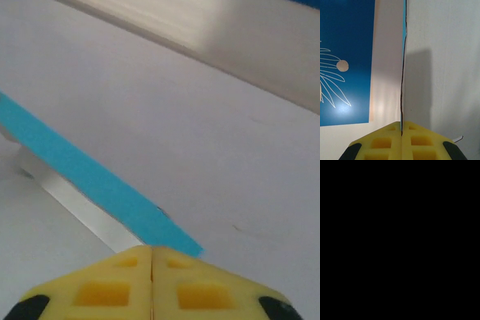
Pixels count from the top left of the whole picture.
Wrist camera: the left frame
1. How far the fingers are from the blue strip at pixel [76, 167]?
10.5 cm
